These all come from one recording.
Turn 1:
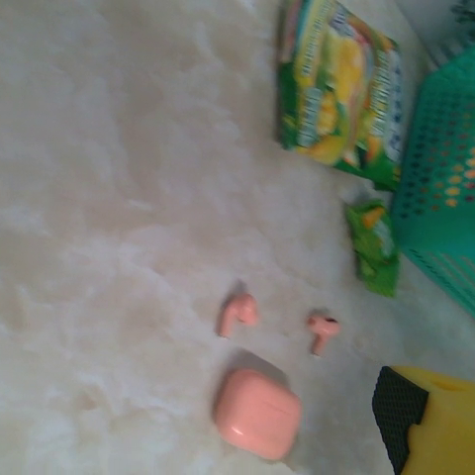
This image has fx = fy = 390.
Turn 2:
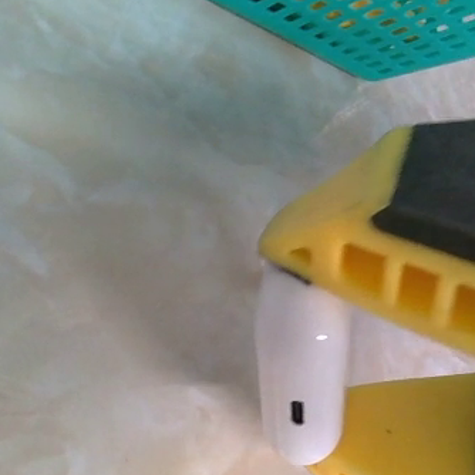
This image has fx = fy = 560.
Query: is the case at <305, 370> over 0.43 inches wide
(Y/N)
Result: Y.
